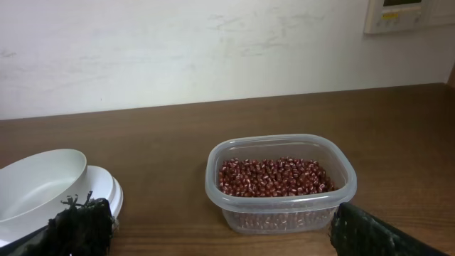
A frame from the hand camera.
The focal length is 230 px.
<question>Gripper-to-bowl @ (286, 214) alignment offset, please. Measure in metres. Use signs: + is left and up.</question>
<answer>(-0.062, -0.107)</answer>
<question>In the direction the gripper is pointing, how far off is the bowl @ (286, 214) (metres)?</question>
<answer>0.106</answer>
